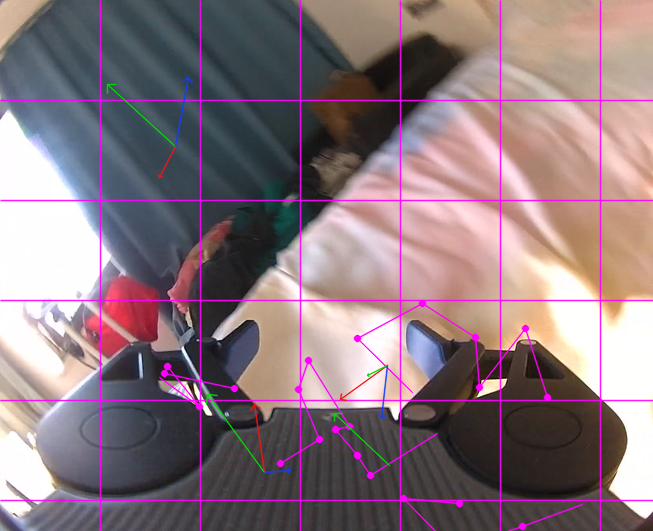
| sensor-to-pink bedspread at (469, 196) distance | 25.2 cm. |
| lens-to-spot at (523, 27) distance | 43.7 cm. |
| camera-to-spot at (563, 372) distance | 6.2 cm. |
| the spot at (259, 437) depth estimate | 4.9 cm. |
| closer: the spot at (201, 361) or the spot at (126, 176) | The spot at (201, 361). |
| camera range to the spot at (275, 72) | 127.4 cm. |
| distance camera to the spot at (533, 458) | 3.6 cm. |
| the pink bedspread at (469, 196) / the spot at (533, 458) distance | 24.9 cm. |
